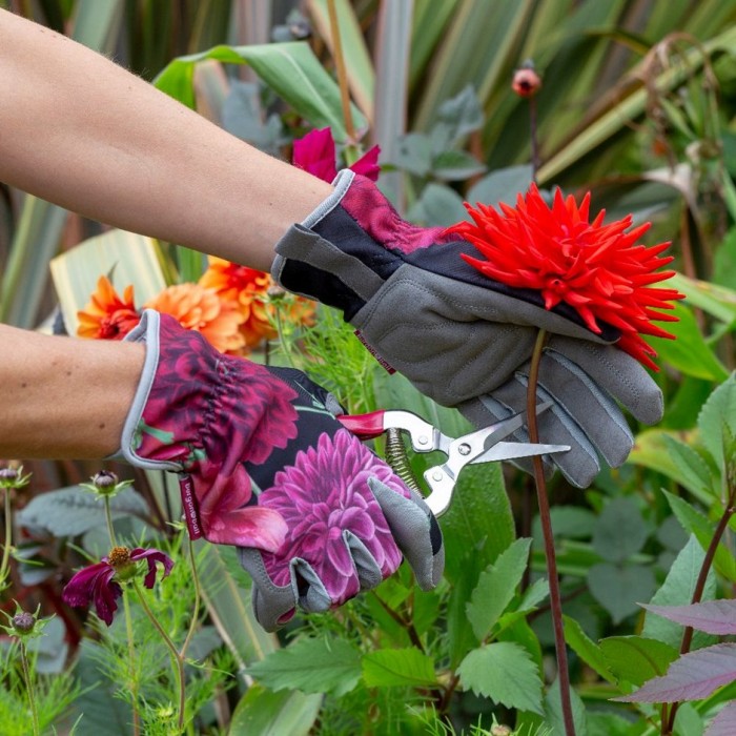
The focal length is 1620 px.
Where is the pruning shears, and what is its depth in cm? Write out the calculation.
Position in the image: (445, 444)
Edges: (338, 418), (567, 450)
Size in the image = √((567 − 338)² + (450 − 418)²) = 231 px
True size ≈ 13.0 cm
Depth = focal length × true size ÷ size in the image = 1620 × 13.0 ÷ 231 = 91.2 cm
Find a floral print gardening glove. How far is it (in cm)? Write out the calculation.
Position in the image: (464, 328)
Edges: (300, 224), (631, 435)
Size in the image = √((631 − 300)² + (435 − 224)²) = 393 px
True size ≈ 22.7 cm
Depth = focal length × true size ÷ size in the image = 1620 × 22.7 ÷ 393 = 93.6 cm
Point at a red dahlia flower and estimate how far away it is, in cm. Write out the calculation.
Position in the image: (576, 263)
Edges: (467, 208), (675, 318)
Size in the image = √((675 − 467)² + (318 − 208)²) = 235 px
True size ≈ 12.7 cm
Depth = focal length × true size ÷ size in the image = 1620 × 12.7 ÷ 235 = 87.5 cm
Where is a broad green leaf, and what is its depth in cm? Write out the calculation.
Position in the image: (274, 73)
Edges: (174, 60), (365, 119)
Size in the image = √((365 − 174)² + (119 − 60)²) = 200 px
True size ≈ 15.9 cm
Depth = focal length × true size ÷ size in the image = 1620 × 15.9 ÷ 200 = 128.8 cm
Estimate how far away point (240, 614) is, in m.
1.16
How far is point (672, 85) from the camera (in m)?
1.61
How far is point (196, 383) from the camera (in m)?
0.82
